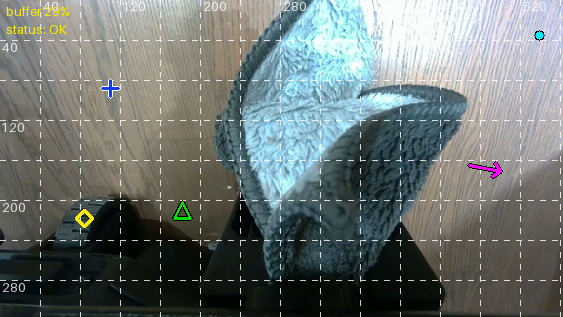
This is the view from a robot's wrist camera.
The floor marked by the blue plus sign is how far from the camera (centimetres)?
47.0 cm.
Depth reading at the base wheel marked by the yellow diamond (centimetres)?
45.0 cm.
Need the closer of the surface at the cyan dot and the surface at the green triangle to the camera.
The surface at the cyan dot.
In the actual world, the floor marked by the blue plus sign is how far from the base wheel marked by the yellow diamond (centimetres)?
21.4 cm.
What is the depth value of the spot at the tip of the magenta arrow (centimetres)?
48.1 cm.
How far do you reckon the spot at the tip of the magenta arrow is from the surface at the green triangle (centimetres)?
58.1 cm.
